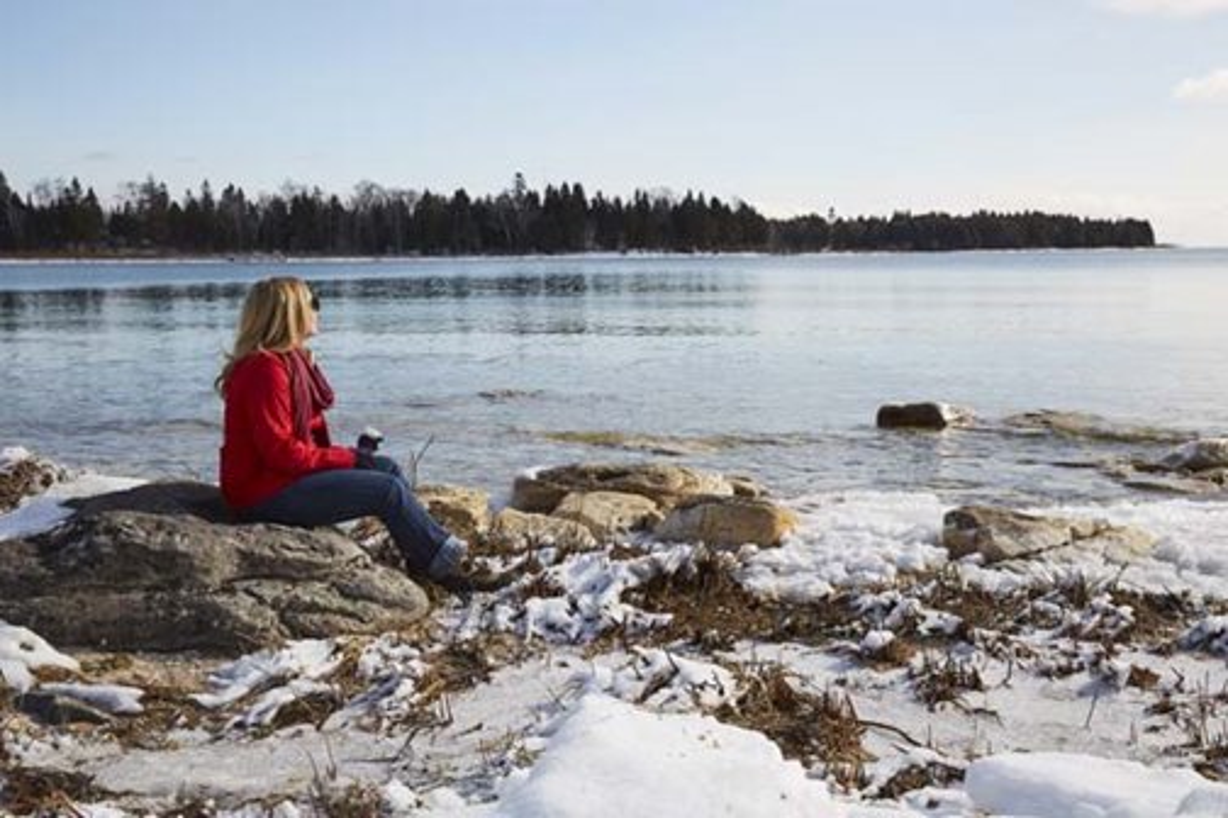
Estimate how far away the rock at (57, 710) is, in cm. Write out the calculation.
Opposite edges: (16, 704), (111, 718)
True size ≈ 39.1 cm
Size in the image = sqrt((111 - 16)^2 + (718 - 704)^2) = 96 px
Focal length ≈ 1220 px
Depth = focal length * true size / size in the image = 1220 * 39.1 / 96 = 496.9 cm
